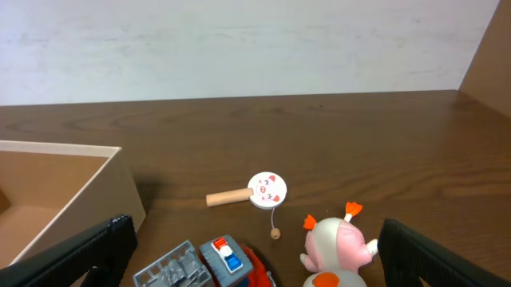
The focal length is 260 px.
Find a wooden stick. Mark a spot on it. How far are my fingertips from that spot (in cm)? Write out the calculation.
Where the fingertips would meet: pixel (252, 237), depth ≈ 9.5 cm
Wooden stick: pixel (236, 195), depth ≈ 32.5 cm
Ahead = object depth - fingertip depth = 32.5 - 9.5 = 23.0 cm
Right of the fingertips ≈ -2.0 cm
Down from the fingertips ≈ 3.2 cm
Distance = √(ahead² + right² + down²) = √(23.0² + (-2.0)² + 3.2²) = 23.3 cm
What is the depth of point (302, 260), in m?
0.26
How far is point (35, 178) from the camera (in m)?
0.29
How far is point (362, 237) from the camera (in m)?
0.23
